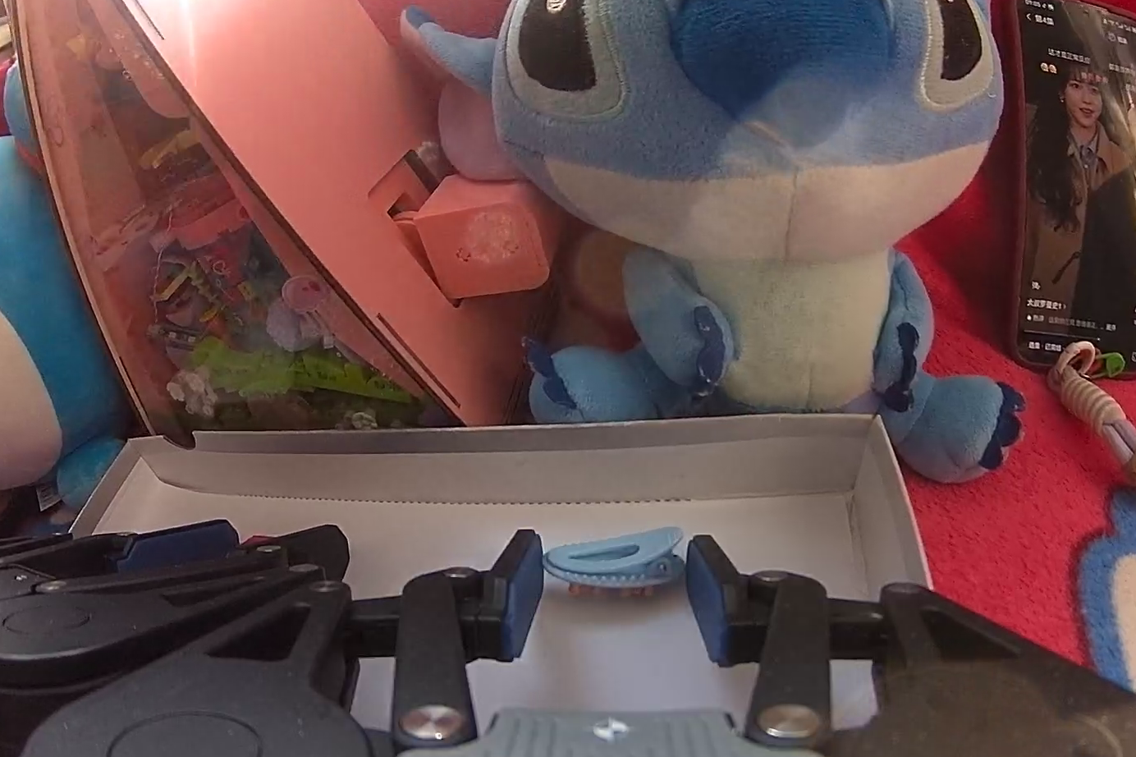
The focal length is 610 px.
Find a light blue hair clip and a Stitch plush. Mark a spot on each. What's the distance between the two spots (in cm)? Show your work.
Light blue hair clip: at (636, 563), depth ≈ 15.3 cm
Stitch plush: at (750, 78), depth ≈ 11.0 cm
Gap across the image ≈ 11.0 cm
Depth gap = 15.3 - 11.0 = 4.3 cm
Straight-line distance = sqrt(gap across the image^2 + depth gap^2) = sqrt(11.0^2 + 4.3^2) = 11.8 cm
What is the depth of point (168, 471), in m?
0.218
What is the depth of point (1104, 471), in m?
0.165
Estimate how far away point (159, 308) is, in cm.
19.5
